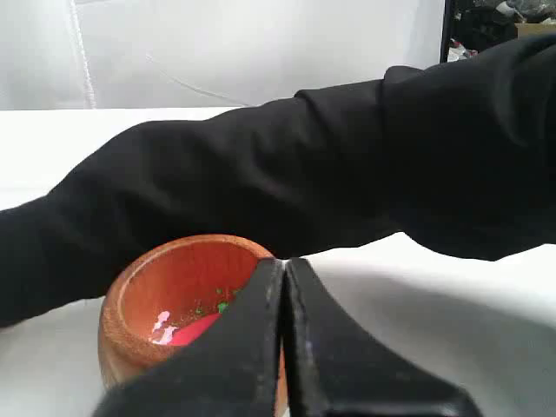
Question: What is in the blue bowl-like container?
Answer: The bowl-like container is reddish-orange, not blue, and it holds something pinkish-red with some green bits.

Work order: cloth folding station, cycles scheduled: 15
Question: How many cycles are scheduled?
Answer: 15 cycles

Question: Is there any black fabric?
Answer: Yes, a long piece of black fabric stretches across the photo.

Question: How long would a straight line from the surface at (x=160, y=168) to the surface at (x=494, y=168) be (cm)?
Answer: 18.3

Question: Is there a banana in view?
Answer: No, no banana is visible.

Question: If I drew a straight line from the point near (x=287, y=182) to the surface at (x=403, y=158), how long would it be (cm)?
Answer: 6.8

